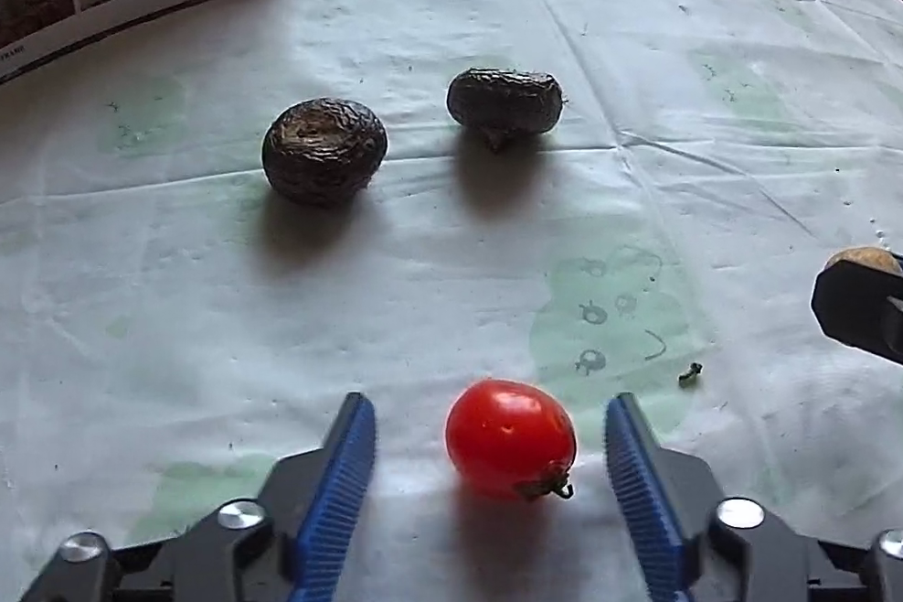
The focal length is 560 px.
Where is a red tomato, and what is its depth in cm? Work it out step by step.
Pixel: (509, 436)
Edges: (445, 432), (575, 447)
Size in the image = sqrt((575 - 445)^2 + (447 - 432)^2) = 131 px
Real size: about 2.6 cm
Depth = focal length * real size / size in the image = 560 * 2.6 / 131 = 11.1 cm
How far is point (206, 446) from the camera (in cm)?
11.8
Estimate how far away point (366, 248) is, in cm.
16.2
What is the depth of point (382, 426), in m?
0.127
